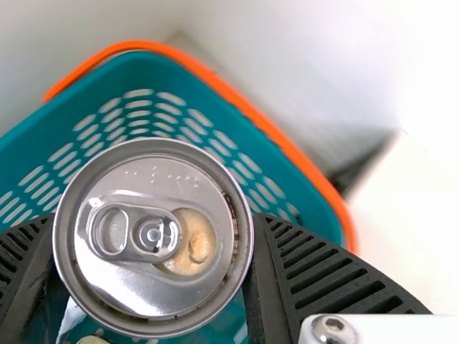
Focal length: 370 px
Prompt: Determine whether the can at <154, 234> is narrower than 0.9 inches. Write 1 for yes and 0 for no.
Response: 0

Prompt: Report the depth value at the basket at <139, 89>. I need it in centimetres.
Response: Depth: 35.8 centimetres.

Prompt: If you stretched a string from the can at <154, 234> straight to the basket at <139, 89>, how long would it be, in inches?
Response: Close to 11.0 inches.

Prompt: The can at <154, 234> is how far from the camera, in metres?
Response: About 0.105 metres.

